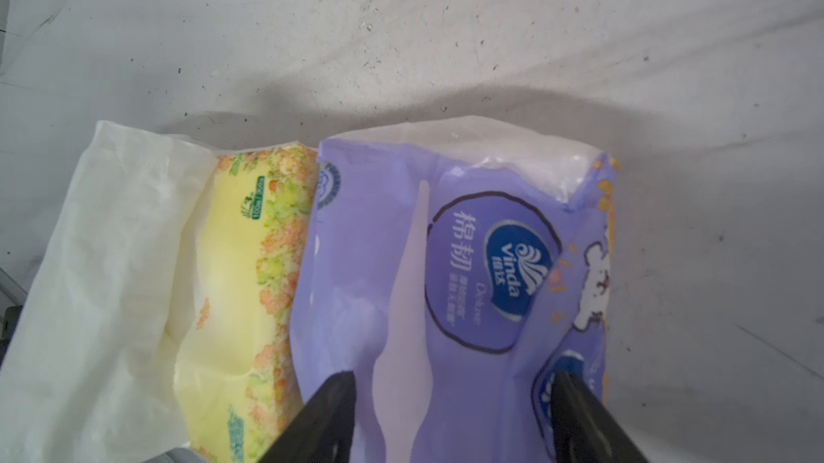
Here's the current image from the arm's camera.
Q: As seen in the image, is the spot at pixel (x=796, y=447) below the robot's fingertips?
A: Yes.
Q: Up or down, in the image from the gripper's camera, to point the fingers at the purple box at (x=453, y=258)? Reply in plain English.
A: Up.
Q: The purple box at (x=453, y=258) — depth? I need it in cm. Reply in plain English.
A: Close to 9.6 cm.
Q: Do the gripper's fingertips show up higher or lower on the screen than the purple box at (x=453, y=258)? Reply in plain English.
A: The gripper's fingertips are lower in the frame.
